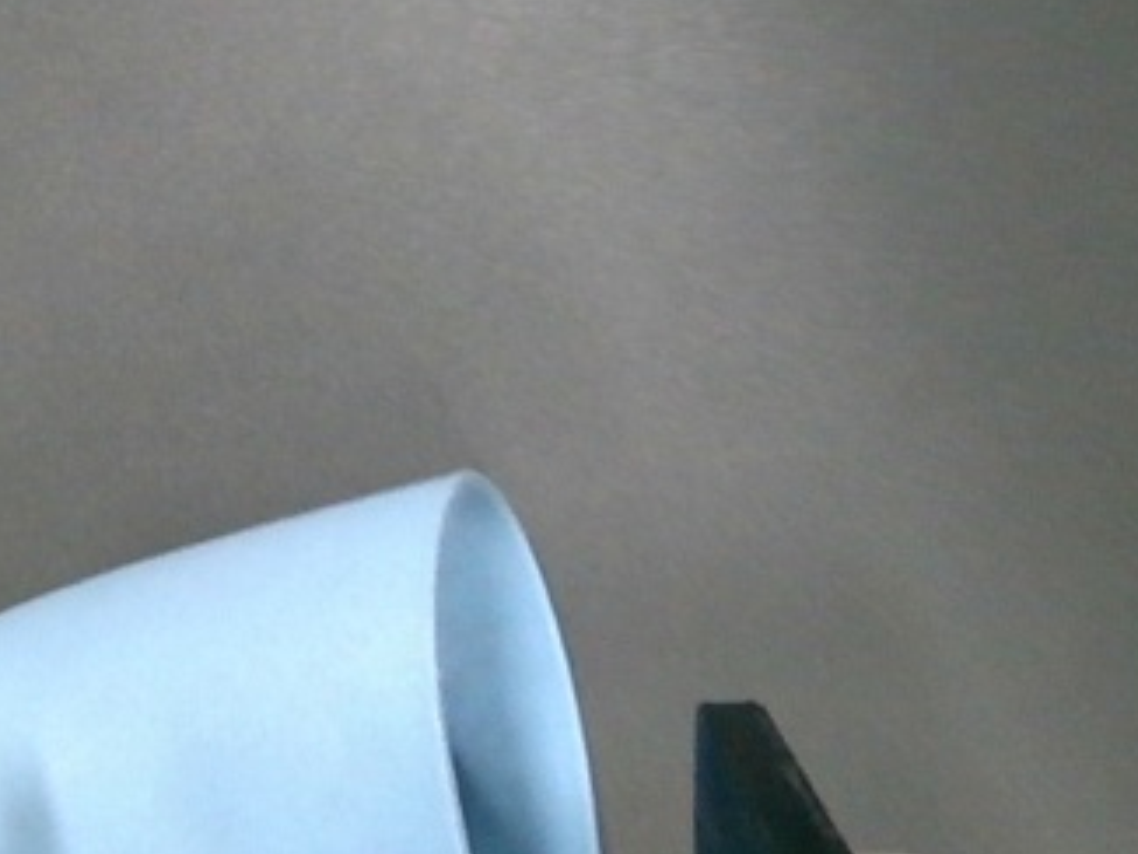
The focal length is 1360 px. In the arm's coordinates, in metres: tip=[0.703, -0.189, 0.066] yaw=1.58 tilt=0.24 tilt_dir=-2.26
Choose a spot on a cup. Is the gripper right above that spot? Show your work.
Cup: at (278, 810)
Spot straight below the gripper: (303, 793)
Error right in the picture ≈ -0.002 m
Error up in the picture ≈ -0.001 m
Picture right, in the arm's axes = (cos(yaw), sin(yaw)) = (cos(1.58), sin(1.58)) = (-0.009, 1.000)
Picture up, in the arm's axes = (-sin(yaw), cos(yaw)) = (-1.000, -0.009)
Move = error right · picture right + error up · picture up = -0.002 · (-0.009, 1.000) + (-0.001) · (-1.000, -0.009) = (0.001, -0.002) m
Target = tip + move = (0.703, -0.189) + (0.001, -0.002) = (0.704, -0.191) m
Distance to move = √(0.001² + (-0.002)²) = 0.002 m
Lined up (within 0.02 m)? 0.002 < 0.02, so yes
